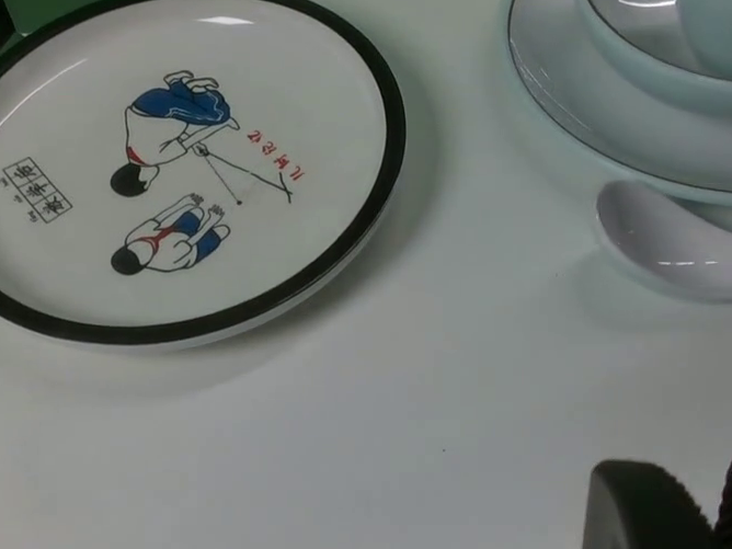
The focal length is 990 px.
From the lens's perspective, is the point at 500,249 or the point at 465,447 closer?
the point at 465,447

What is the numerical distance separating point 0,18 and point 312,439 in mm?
273

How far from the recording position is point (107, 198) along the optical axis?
1.277ft

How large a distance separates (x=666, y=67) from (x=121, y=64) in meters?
0.23

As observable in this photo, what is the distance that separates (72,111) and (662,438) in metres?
0.27

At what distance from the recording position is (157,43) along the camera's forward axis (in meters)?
0.43

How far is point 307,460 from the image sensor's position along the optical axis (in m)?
0.33

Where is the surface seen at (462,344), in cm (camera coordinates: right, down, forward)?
(3.4, 2.5, 34.8)

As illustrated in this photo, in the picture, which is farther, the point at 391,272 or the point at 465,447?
the point at 391,272

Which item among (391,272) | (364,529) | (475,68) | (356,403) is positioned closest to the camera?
(364,529)

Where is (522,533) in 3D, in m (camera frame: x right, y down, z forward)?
(0.048, 0.080, 0.308)

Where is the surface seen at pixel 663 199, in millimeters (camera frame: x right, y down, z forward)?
(110, -28, 377)

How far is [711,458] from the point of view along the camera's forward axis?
1.046ft

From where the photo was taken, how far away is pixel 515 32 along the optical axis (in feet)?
1.35

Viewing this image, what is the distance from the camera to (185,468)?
0.33 m

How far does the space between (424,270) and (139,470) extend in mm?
125

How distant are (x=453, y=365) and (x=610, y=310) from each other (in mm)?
59

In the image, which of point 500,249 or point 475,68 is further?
point 475,68

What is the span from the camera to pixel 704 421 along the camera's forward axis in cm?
32.7

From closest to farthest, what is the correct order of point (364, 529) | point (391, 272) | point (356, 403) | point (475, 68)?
point (364, 529), point (356, 403), point (391, 272), point (475, 68)

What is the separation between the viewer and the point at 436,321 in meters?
0.35

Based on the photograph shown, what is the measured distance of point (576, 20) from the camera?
1.371ft

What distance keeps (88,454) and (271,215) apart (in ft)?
0.37
